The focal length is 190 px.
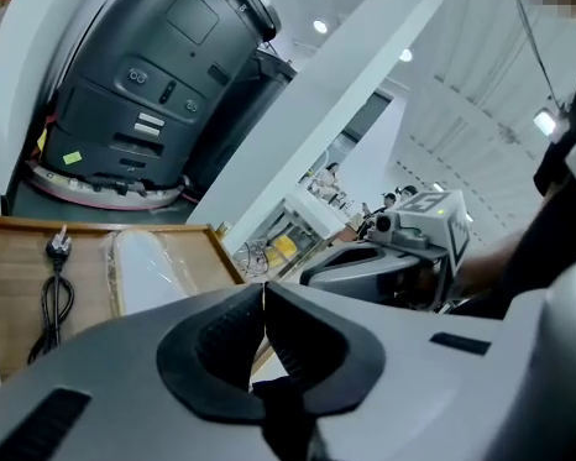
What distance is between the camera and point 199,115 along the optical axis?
59.9 centimetres

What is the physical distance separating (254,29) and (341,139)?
18.922 ft

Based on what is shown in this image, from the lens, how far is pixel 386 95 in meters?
4.62

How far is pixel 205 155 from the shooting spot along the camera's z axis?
3.125ft

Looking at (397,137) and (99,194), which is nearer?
(99,194)

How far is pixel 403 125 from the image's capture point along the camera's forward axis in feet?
9.38

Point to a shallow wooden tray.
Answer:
(6, 281)

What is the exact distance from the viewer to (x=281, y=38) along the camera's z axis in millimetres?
3694

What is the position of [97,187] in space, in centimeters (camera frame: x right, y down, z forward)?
(-69.2, -12.8, 46.0)

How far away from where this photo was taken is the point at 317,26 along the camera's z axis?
318.9 cm

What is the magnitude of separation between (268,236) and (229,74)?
4.258ft

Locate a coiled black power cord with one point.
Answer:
[57, 286]

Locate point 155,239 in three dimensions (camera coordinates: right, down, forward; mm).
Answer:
(-229, 23, 279)

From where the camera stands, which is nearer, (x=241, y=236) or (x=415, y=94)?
(x=241, y=236)

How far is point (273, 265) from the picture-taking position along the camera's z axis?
1.49 meters

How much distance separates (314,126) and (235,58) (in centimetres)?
41.9

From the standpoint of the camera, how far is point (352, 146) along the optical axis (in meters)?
5.30

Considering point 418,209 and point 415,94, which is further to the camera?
point 415,94

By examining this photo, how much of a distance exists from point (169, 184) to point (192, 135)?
29.0cm
